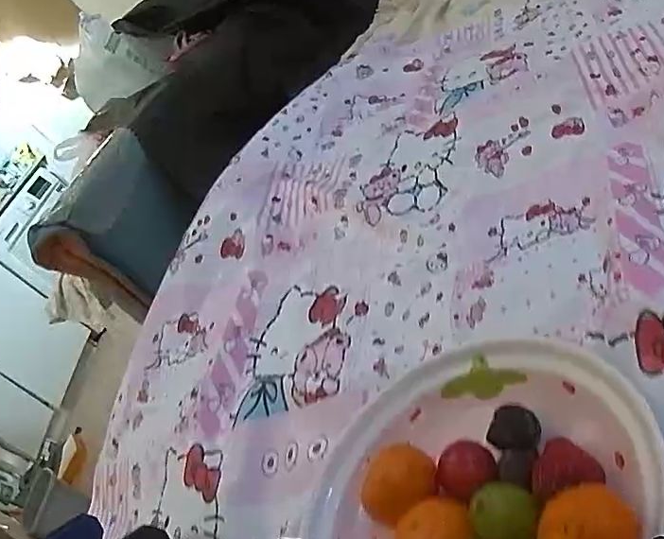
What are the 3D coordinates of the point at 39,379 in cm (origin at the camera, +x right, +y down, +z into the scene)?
(-141.0, 42.7, 249.0)

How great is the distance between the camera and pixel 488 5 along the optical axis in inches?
32.17

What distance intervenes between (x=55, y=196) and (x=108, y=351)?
3.134 ft

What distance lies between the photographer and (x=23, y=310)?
8.336 ft

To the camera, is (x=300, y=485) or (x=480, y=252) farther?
(x=480, y=252)

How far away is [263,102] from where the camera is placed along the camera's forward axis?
0.991 metres

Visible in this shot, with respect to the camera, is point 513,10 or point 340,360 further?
point 513,10

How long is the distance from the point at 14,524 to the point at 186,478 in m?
1.441

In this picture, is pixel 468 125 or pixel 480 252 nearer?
pixel 480 252

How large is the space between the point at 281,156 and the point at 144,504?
38.4 cm

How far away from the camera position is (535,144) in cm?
43.2

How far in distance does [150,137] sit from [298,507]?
1.775ft

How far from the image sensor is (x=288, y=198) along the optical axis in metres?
0.597

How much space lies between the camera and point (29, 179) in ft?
9.181

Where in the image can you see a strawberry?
[567, 467]

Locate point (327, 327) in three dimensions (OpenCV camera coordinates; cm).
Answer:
(-0.3, 4.2, 42.6)

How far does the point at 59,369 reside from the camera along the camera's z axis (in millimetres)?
2593

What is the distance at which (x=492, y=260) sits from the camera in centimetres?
37.1
